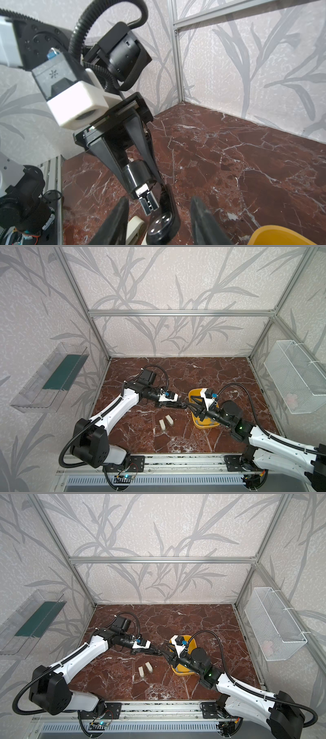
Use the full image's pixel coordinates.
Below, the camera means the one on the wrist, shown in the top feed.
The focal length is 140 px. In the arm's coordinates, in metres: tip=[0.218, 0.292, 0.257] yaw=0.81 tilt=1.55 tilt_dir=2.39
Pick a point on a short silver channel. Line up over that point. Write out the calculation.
Short silver channel: pixel (147, 202)
Spot straight below the gripper: (166, 238)
Gap right in the image ≈ -0.016 m
Gap up in the image ≈ 0.026 m
Image right, in the arm's axes = (cos(yaw), sin(yaw)) = (cos(0.81), sin(0.81)) = (0.689, 0.724)
Image up, in the arm's axes = (-sin(yaw), cos(yaw)) = (-0.724, 0.689)
Move = gap right × image right + gap up × image up = -0.016 × (0.689, 0.724) + 0.026 × (-0.724, 0.689) = (-0.030, 0.006) m
Goal = tip + move = (0.218, 0.292) + (-0.030, 0.006) = (0.188, 0.298) m
Distance to move = √((-0.030)² + 0.006²) = 0.031 m
Already lined up (within 0.02 m)? 0.031 ≥ 0.02, so no
